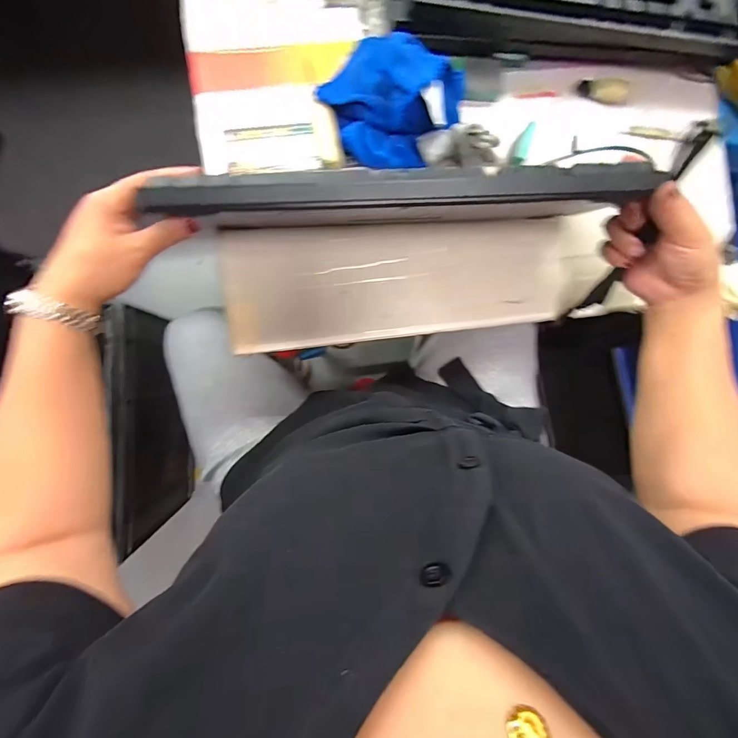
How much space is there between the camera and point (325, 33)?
436 mm

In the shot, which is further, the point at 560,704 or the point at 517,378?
the point at 517,378

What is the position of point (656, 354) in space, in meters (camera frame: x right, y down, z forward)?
(0.289, -0.015, 0.365)

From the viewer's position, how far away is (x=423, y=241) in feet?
1.498

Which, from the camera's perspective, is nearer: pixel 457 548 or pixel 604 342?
pixel 457 548

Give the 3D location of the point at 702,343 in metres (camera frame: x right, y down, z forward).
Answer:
(0.311, -0.024, 0.339)

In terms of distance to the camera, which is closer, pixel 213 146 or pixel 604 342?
pixel 213 146

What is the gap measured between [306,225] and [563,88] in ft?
1.183

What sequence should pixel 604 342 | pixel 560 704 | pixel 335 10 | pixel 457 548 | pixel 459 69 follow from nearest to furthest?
pixel 560 704, pixel 457 548, pixel 459 69, pixel 335 10, pixel 604 342

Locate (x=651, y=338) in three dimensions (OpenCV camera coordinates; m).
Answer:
(0.289, -0.031, 0.371)

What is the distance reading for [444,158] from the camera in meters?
0.409

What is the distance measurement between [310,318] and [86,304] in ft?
0.751

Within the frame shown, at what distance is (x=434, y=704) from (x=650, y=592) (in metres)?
0.115

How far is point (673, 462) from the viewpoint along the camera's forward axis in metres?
0.332

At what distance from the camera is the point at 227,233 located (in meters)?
0.409

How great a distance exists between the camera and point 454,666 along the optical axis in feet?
0.437

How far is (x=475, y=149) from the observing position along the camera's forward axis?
0.409 meters

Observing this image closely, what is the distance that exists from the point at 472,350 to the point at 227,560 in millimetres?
388

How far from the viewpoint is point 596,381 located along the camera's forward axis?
780 mm

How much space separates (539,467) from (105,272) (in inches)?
14.05

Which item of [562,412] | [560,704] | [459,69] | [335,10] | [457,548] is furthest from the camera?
[562,412]

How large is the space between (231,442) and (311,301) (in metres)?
0.230

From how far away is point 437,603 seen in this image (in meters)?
0.149
